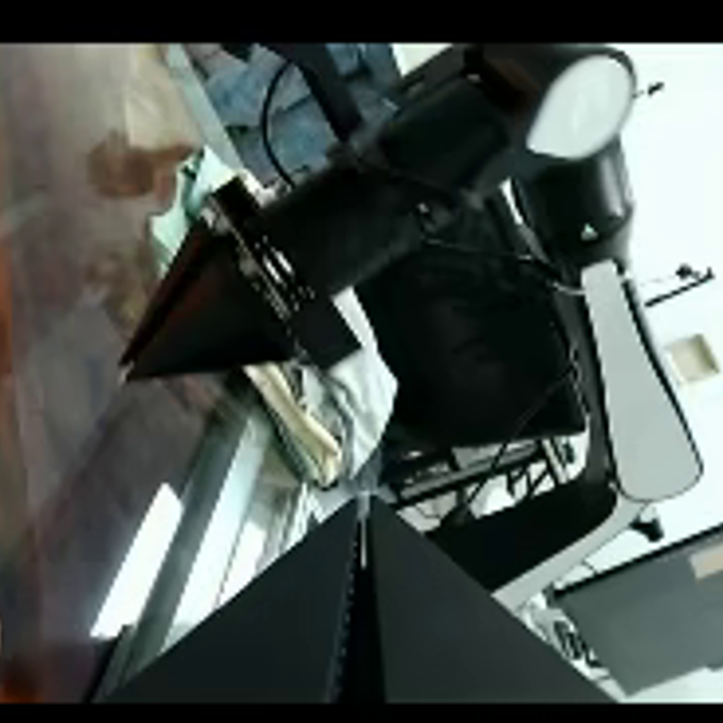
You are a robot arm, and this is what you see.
Range to the point at (528, 351)? Answer: In camera coordinates, the point at (528, 351) has a depth of 173.4 cm.
distance camera the point at (210, 457) Answer: The point at (210, 457) lies at roughly 85.4 cm from the camera.
How far are the point at (528, 351) and the point at (351, 300) from each other? Answer: The estimated distance from the point at (351, 300) to the point at (528, 351) is 81.7 cm.
Verify: the point at (351, 300) has smaller depth from the camera than the point at (60, 379). Write 1 for yes and 0 for no. Answer: 0
Measure the straight-line distance from the point at (210, 457) to the point at (92, 591). Answer: The direct distance between the point at (210, 457) and the point at (92, 591) works out to 23.8 cm.
